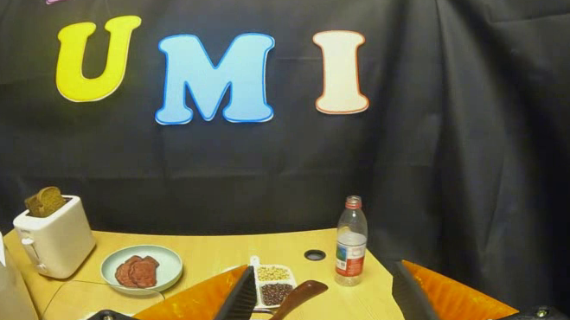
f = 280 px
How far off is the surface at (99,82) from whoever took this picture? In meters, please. about 0.705 m
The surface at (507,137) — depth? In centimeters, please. about 55.2 cm
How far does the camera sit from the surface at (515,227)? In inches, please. about 19.3 in
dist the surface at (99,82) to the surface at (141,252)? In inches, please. about 23.1 in
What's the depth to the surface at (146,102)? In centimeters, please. about 74.8 cm
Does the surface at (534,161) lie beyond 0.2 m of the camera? yes
